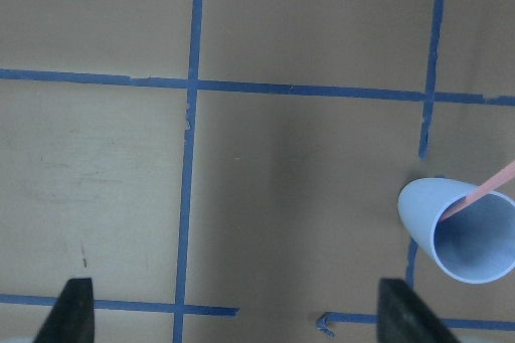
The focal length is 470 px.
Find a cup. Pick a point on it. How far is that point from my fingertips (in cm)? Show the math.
Where the fingertips would meet: at (231, 289), depth ≈ 16.0 cm
Cup: at (471, 243), depth ≈ 43.8 cm
Ahead = object depth - fingertip depth = 43.8 - 16.0 = 27.8 cm
Right of the fingertips ≈ 24.7 cm
Down from the fingertips ≈ 5.7 cm
Straight-line distance = √(ahead² + right² + down²) = √(27.8² + 24.7² + 5.7²) = 37.6 cm
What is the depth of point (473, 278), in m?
0.388
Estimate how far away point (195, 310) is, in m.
0.496
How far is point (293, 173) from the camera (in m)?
0.482
